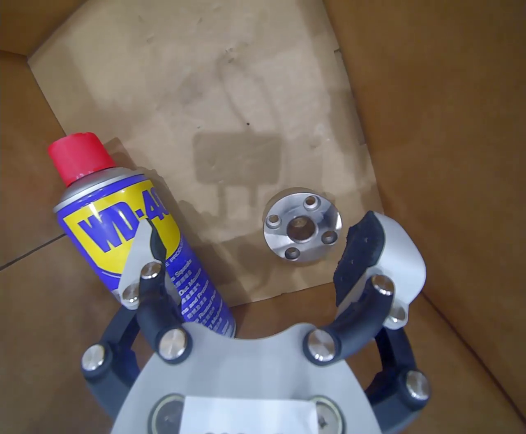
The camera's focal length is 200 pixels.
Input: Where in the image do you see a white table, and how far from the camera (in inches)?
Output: No white table in view, so I can't say.
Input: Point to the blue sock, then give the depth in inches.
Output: I can't answer that: there isn't a blue sock in the photo.
